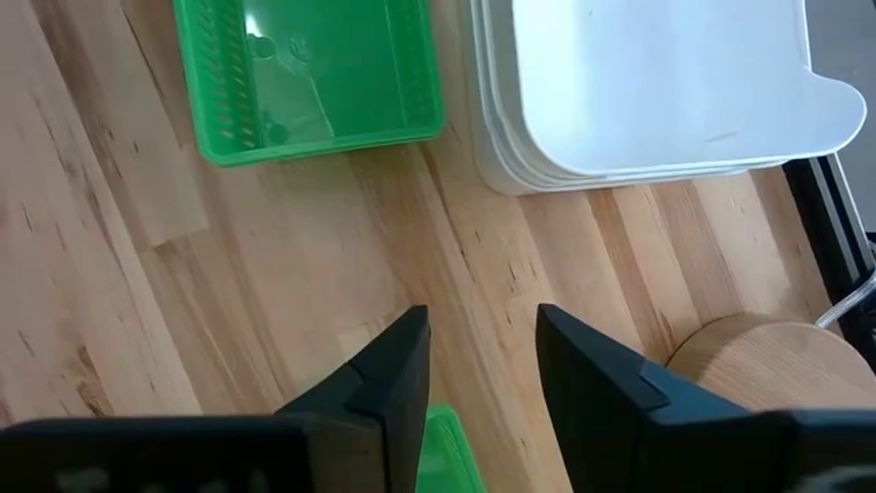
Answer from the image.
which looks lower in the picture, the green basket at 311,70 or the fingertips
The fingertips
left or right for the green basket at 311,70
Left
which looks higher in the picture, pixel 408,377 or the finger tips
The finger tips
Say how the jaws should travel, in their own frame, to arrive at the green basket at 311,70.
0.091m left, then 0.062m up, then 0.189m forward
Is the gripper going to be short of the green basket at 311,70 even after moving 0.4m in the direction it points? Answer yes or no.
No
